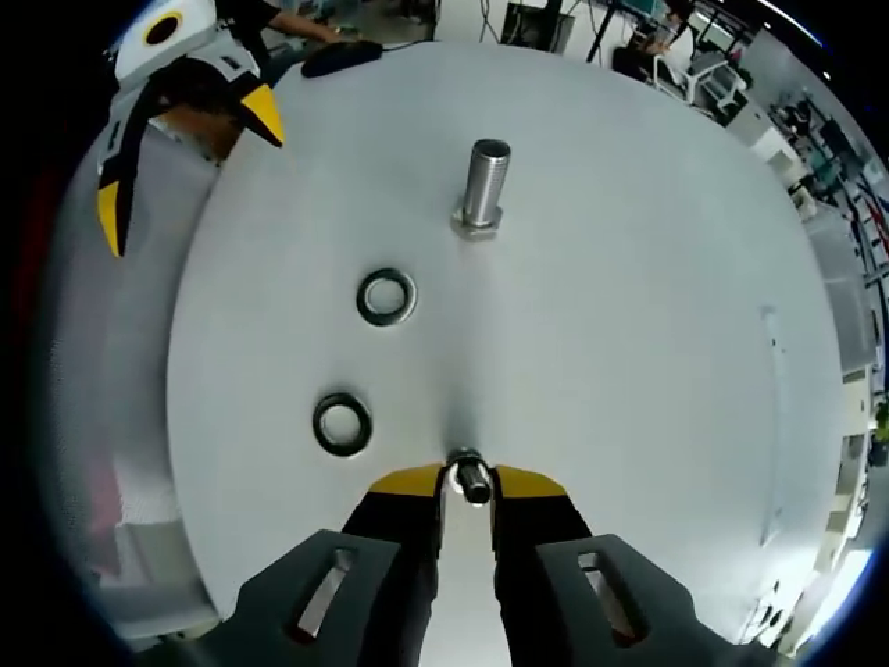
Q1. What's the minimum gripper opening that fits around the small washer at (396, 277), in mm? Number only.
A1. 35

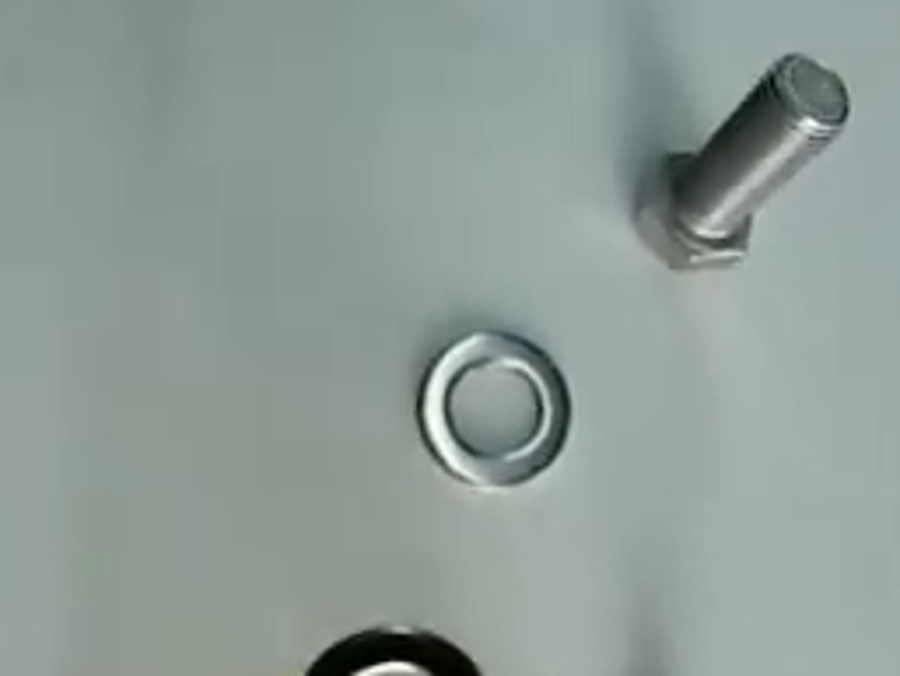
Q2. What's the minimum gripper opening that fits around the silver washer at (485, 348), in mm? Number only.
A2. 35

